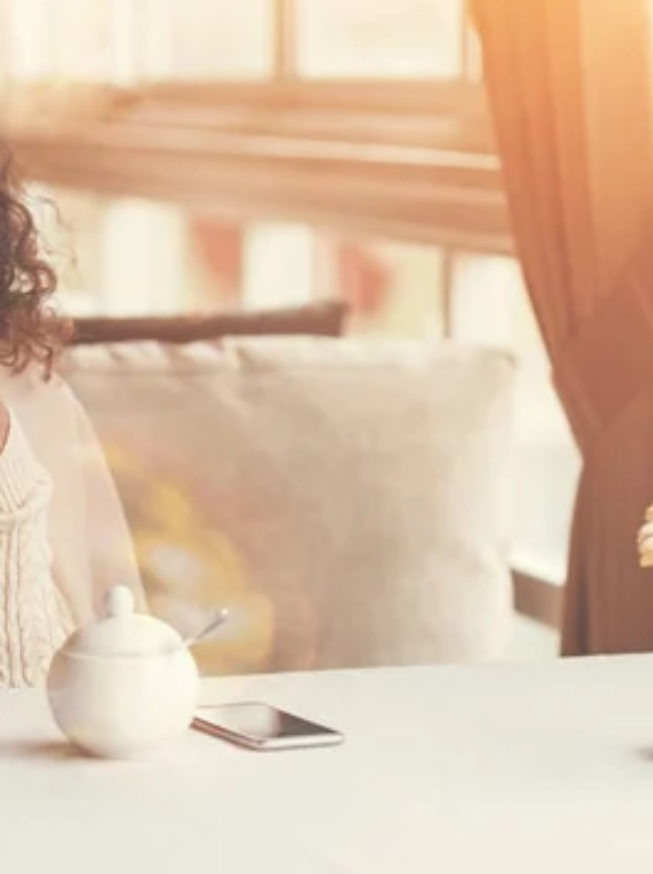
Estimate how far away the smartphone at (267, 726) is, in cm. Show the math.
Opposite edges: (193, 715), (343, 741)
Actual span parallel to the image plane ≈ 10.0 cm
Span in pixels = √((343 − 193)² + (741 − 715)²) = 152 px
Focal length ≈ 2330 px
Distance = focal length × actual span ÷ span in pixels = 2330 × 10.0 ÷ 152 = 153.3 cm
